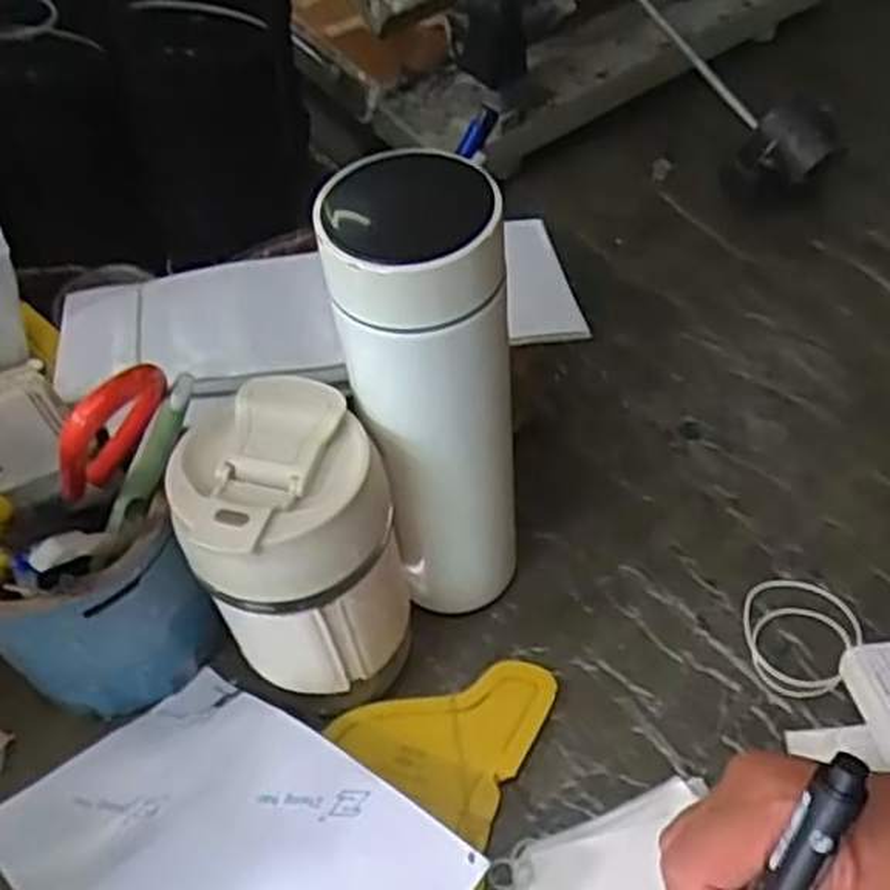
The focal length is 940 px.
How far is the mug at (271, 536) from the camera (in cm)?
40.2
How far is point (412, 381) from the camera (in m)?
0.363
